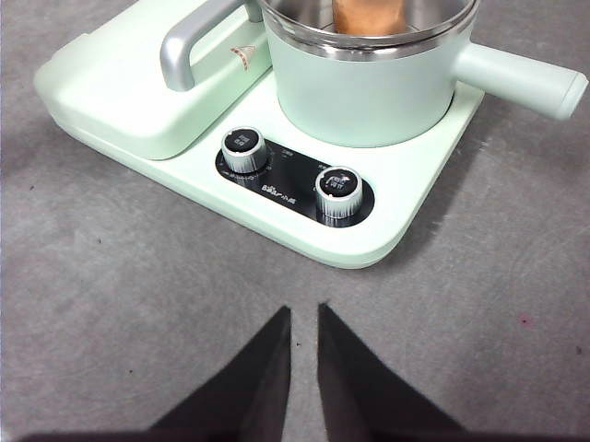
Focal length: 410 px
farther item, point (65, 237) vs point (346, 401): point (65, 237)
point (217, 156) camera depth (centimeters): 34
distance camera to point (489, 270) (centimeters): 32
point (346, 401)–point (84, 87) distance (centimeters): 37
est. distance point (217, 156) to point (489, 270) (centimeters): 23
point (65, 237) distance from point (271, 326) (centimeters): 34
